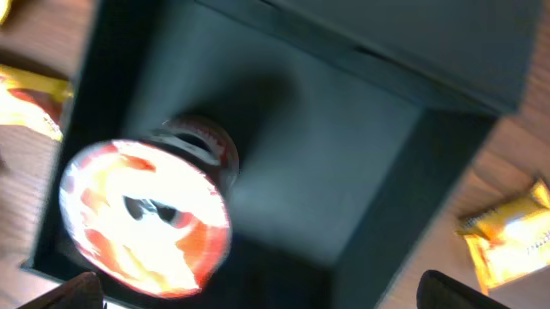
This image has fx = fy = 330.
1. If this scene were split into depth-ordered layers for compositing, would the layer for the lid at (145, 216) sit below the layer for the yellow snack packet at (519, 243)?
no
2. Would it be incorrect to say the lid sits farther from the lens than the yellow snack packet at (519, 243)?
yes
3. From the camera's perspective, is 'to the left of the yellow snack packet at (519, 243)' a wrong description of where the lid is?
no
4. Reading the image from right to left, which do you come to first, the lid or the yellow snack packet at (519, 243)?
the yellow snack packet
